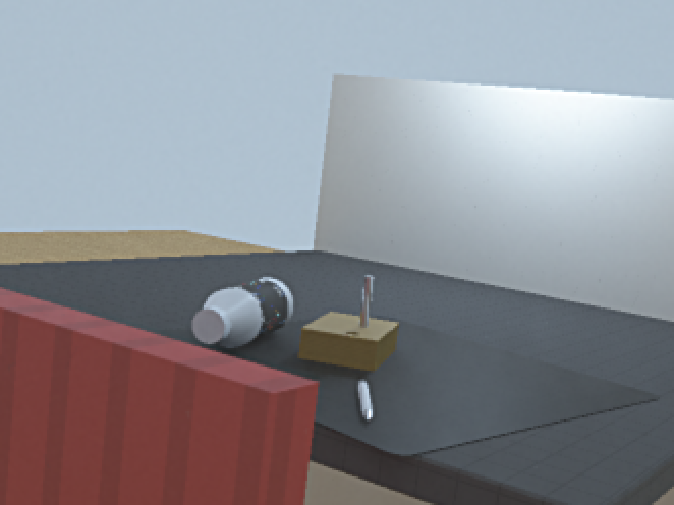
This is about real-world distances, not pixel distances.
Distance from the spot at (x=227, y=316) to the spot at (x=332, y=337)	9 cm
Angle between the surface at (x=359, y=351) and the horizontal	90°
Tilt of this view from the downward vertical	83°
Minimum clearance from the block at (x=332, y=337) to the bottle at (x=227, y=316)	3 cm
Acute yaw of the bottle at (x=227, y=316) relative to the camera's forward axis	16°
